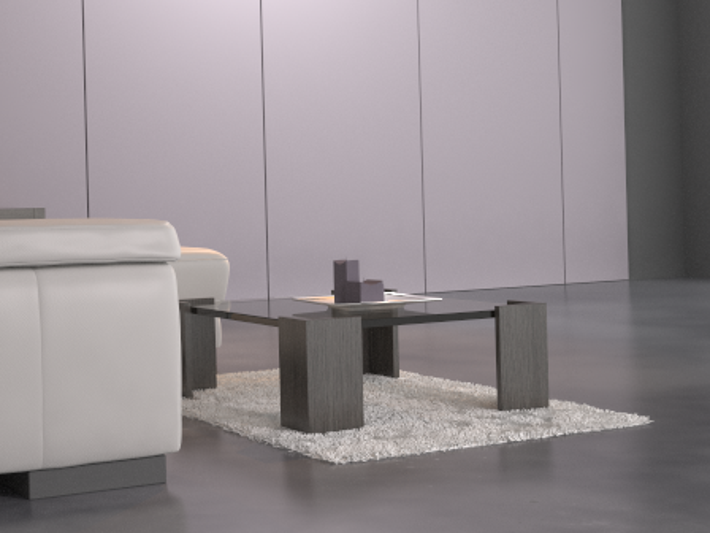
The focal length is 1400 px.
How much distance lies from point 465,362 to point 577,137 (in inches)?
162

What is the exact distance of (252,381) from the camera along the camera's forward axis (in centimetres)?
431

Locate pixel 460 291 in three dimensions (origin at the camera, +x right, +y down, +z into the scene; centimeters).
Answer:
(62, 14, 824)

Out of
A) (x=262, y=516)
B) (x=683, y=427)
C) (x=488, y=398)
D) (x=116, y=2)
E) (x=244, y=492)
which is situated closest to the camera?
(x=262, y=516)

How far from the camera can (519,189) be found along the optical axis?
840 centimetres

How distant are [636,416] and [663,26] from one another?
5910 mm

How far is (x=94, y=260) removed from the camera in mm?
2742

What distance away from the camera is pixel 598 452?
10.1 feet

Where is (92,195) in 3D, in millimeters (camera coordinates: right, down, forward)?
(-1334, -360, 7113)

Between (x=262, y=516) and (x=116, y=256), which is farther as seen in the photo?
(x=116, y=256)

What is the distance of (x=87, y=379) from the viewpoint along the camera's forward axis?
2.74m

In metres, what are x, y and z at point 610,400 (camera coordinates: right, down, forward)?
(0.69, 0.36, 3.83)

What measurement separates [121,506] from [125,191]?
468 cm

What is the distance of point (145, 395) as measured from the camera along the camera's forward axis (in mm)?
2800

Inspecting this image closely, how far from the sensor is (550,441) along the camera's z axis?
3.22 meters

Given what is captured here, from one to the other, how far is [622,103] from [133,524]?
6.75 metres

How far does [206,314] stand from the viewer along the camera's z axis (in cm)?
387

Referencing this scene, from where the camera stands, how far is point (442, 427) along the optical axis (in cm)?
339

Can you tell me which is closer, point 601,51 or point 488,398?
point 488,398

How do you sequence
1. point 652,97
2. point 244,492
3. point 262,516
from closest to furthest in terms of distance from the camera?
1. point 262,516
2. point 244,492
3. point 652,97

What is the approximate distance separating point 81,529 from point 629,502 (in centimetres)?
99

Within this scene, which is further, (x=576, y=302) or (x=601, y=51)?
(x=601, y=51)

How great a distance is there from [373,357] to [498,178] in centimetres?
407
